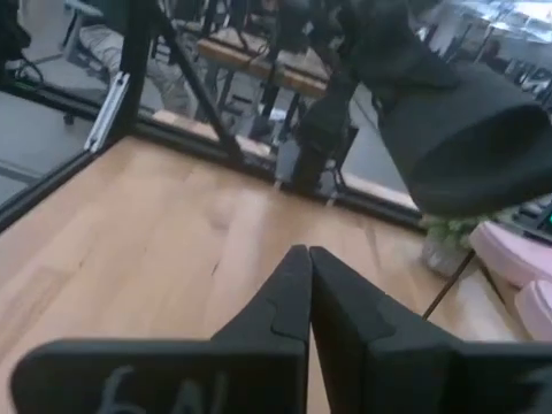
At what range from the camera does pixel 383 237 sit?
0.693 m

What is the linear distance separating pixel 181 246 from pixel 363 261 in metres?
0.291

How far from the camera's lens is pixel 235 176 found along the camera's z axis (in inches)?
27.34

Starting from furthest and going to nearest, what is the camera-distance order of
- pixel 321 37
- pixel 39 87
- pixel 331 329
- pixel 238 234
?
pixel 39 87, pixel 238 234, pixel 321 37, pixel 331 329

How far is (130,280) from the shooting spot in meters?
0.398

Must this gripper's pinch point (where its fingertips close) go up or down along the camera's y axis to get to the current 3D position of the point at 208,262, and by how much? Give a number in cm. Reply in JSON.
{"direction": "down", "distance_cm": 5.1}

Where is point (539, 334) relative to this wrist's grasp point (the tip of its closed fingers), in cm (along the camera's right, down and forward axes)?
(19.1, 7.7, 17.5)

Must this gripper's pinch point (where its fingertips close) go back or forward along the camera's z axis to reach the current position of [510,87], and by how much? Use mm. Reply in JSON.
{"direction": "forward", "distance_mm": 154}

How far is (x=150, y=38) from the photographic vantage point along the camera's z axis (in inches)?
24.21

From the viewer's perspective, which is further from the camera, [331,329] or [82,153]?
[82,153]

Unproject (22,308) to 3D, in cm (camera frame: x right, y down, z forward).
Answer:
(-22.7, 9.1, 32.6)

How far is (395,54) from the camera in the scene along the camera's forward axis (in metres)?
0.302

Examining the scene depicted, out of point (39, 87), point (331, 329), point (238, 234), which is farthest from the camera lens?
point (39, 87)

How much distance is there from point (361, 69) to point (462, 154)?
0.112 m

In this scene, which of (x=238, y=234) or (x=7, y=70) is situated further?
(x=7, y=70)

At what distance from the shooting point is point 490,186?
0.257 meters

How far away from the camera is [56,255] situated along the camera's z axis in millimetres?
390

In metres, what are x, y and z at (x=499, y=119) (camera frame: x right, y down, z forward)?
(0.149, -0.059, 0.252)

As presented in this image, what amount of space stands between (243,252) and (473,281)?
0.429m

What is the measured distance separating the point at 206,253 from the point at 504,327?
465 millimetres

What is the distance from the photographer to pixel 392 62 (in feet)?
0.988

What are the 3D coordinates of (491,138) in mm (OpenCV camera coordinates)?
(146, -46, 257)

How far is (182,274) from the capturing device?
17.10 inches

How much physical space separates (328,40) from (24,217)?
15.11 inches

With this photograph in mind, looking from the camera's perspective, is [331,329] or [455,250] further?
[455,250]

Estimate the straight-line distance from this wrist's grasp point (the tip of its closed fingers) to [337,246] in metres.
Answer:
0.509

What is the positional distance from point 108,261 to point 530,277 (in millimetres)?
423
